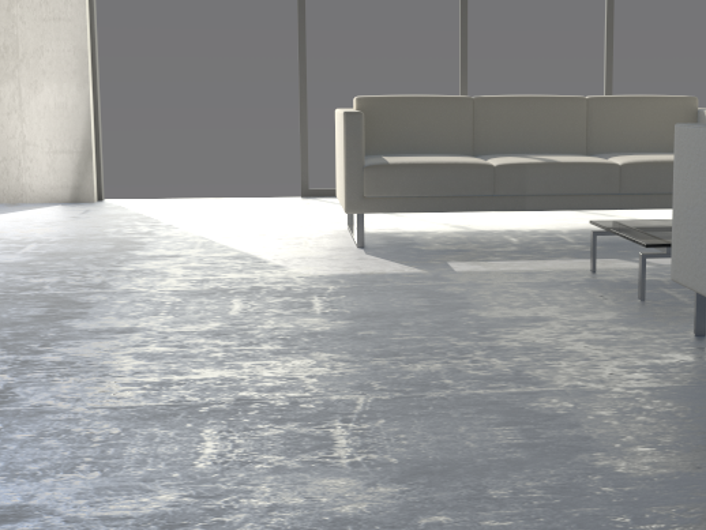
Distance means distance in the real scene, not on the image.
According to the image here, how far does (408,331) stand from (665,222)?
4.82ft

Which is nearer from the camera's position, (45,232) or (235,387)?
(235,387)

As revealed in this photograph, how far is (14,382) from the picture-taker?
2.94 metres

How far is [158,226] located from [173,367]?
3.21 m

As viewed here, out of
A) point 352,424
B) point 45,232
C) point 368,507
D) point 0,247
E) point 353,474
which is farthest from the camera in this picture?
point 45,232

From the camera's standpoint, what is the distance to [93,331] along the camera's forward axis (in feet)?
11.6

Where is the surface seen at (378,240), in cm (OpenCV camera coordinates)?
(12, -11, 555)

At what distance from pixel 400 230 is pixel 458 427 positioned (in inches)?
137

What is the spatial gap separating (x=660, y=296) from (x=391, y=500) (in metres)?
2.18

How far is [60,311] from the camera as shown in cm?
387

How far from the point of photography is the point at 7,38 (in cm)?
739

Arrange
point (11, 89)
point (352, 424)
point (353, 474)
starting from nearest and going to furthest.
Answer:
point (353, 474)
point (352, 424)
point (11, 89)

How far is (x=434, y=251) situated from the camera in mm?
5160

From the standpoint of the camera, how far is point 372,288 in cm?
422

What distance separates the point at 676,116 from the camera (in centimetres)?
588

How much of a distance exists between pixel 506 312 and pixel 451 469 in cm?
157

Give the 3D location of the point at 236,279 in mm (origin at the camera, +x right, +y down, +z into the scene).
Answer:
(-419, 55, 4445)

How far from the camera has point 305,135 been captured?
7.73 m

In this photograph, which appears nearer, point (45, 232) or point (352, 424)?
point (352, 424)

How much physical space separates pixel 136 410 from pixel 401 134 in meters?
3.37

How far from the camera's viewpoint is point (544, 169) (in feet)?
17.3

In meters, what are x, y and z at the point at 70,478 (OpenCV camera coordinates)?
(-0.50, 0.38, 2.20)

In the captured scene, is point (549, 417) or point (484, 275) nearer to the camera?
point (549, 417)
